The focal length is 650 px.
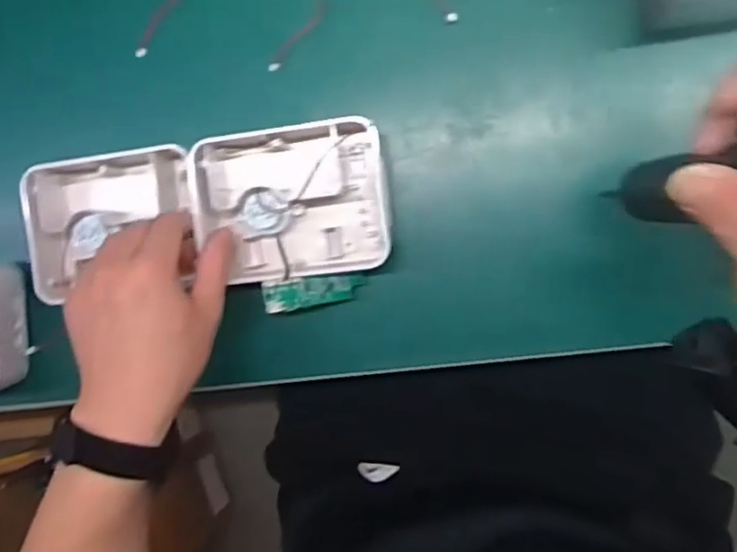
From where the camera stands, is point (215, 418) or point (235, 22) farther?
point (215, 418)

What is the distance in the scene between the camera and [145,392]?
14.77 inches

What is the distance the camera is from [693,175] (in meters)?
0.230

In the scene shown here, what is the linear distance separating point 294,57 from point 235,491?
98.4 cm

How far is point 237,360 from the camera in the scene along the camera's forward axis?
472 millimetres

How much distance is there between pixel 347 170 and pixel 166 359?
0.177 metres

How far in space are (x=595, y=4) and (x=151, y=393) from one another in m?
0.366

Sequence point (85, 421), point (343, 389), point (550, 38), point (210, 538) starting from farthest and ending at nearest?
point (210, 538)
point (343, 389)
point (550, 38)
point (85, 421)

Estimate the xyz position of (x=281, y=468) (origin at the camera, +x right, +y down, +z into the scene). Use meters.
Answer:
(-0.084, 0.184, 0.629)

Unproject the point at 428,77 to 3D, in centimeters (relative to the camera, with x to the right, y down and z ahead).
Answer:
(4.2, -13.9, 45.4)

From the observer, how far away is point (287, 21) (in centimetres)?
45.4

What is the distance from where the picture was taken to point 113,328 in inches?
14.72

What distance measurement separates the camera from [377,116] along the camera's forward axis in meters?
0.468

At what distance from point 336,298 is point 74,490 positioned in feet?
0.650

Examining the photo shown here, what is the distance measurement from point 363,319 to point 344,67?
189mm

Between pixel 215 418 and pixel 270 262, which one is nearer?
pixel 270 262

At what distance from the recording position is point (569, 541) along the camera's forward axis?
0.459m

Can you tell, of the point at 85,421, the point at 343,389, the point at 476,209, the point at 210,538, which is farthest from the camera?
the point at 210,538

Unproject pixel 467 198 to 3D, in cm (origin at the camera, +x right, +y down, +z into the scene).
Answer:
(7.2, -5.7, 47.5)

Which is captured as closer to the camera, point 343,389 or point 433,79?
point 433,79

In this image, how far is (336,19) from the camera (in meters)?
0.452

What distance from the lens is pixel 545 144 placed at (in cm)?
44.8

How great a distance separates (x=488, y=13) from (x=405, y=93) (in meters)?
0.075
